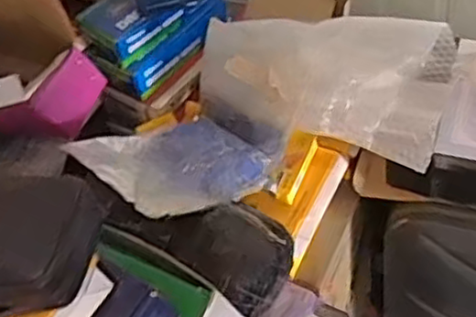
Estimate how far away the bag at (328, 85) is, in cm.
80.3
